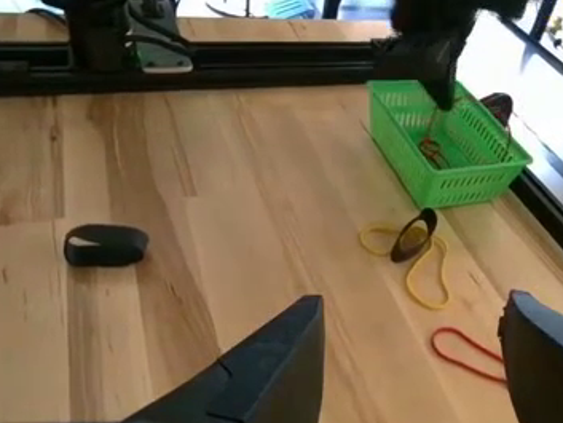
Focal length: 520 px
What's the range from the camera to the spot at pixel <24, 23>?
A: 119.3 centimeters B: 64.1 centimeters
B
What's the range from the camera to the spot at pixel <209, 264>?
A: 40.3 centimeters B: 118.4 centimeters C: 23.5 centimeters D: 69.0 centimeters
A
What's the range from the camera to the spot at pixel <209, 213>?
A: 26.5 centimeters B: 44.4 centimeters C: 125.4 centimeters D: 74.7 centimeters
B
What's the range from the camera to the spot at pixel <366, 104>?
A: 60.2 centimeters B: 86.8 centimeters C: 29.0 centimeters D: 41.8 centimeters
A
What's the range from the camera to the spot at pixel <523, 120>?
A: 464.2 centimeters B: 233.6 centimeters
B
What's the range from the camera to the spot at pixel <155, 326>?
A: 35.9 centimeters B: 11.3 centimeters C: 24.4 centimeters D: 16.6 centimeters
A
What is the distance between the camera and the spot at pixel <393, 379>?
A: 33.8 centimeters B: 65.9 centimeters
A
